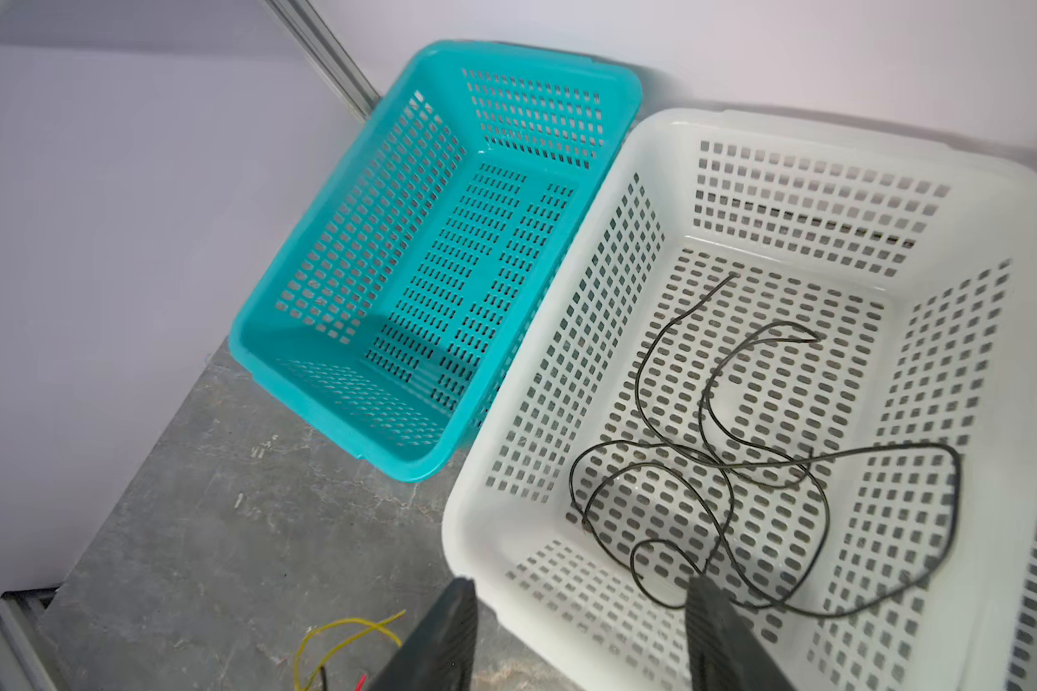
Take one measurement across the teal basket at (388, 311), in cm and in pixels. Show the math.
True span ≈ 35.6 cm
Opposite edges: (324, 433), (538, 51)
Apparent span = √((538 − 324)² + (433 − 51)²) = 438 px
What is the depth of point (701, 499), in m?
0.318
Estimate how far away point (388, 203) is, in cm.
44.6
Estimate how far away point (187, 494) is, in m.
0.468
